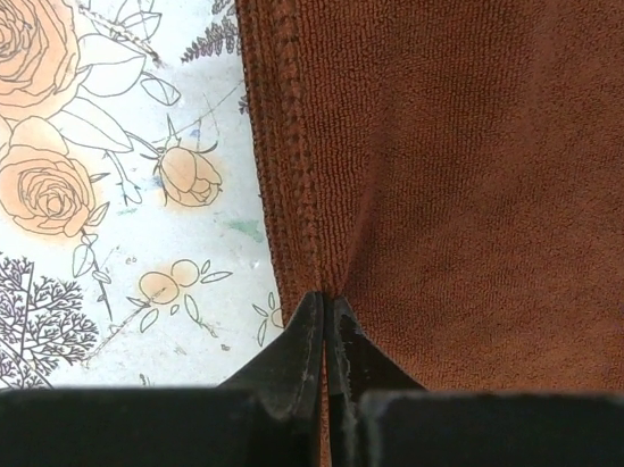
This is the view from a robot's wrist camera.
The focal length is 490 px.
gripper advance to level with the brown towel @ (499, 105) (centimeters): 3.8
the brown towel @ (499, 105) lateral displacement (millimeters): right 49
